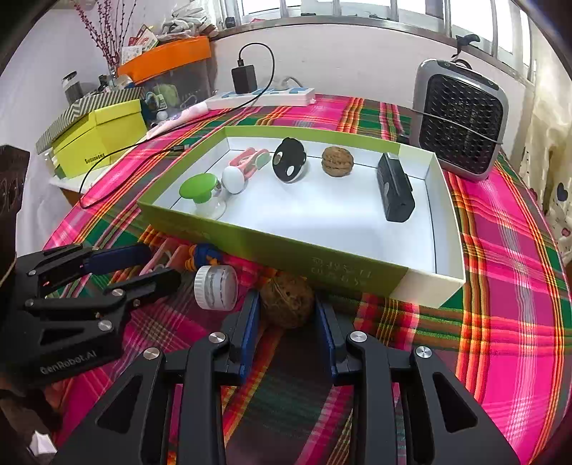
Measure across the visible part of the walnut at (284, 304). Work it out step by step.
Actual size: about 2.9 cm
Opposite edges: (278, 326), (293, 274)
Apparent size = sqrt((293 - 278)^2 + (326 - 274)^2) = 54 px
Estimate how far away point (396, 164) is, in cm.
16.7
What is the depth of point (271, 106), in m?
0.387
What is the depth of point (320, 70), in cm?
43.9
